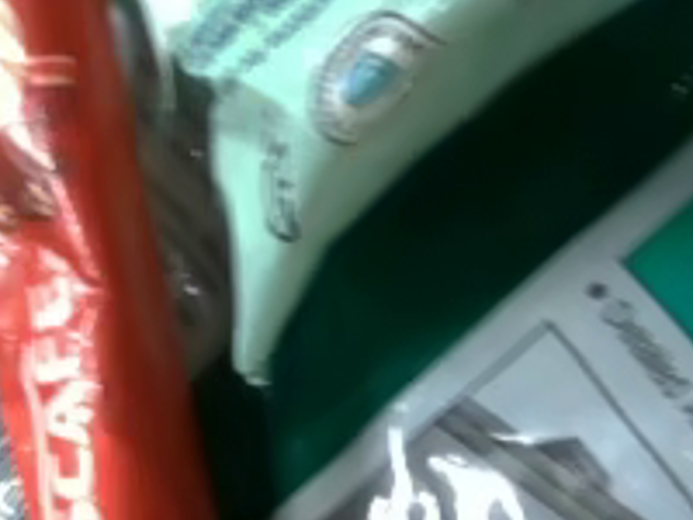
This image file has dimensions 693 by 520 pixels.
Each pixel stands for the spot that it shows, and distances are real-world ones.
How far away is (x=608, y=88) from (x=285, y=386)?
47mm

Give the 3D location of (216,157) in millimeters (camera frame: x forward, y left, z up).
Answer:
(124, 15, 11)

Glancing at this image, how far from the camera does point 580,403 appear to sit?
0.11 meters

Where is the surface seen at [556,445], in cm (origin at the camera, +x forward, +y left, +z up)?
(11.4, -2.0, -1.8)

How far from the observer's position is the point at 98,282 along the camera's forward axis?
11.8cm

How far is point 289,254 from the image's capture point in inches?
4.20

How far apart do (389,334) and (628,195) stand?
2.8cm

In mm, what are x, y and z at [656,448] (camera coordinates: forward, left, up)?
(109, -27, -17)

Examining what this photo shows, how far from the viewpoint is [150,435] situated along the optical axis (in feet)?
0.39

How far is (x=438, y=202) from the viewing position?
12.7cm

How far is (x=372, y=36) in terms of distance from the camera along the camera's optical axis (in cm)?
9.2

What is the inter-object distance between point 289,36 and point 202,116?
0.03 metres

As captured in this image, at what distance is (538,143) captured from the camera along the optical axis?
12.3cm

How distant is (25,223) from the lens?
0.12 m

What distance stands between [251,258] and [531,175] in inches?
1.24

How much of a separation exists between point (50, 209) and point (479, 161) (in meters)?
0.05

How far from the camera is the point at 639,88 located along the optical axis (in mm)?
119
